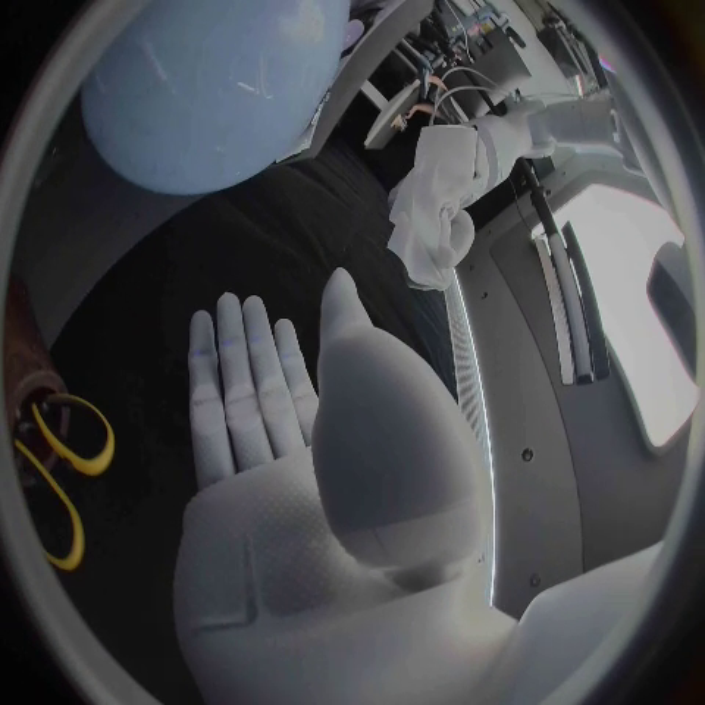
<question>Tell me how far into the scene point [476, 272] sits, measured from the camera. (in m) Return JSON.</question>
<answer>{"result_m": 2.0}</answer>
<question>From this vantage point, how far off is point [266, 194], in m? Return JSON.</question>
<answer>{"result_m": 0.8}</answer>
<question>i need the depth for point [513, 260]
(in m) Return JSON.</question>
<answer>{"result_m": 1.6}</answer>
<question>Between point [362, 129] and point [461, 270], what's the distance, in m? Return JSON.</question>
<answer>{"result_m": 1.9}</answer>
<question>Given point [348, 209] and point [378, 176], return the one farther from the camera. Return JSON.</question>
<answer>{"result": "point [378, 176]"}</answer>
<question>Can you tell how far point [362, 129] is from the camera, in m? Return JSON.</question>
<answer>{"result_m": 1.9}</answer>
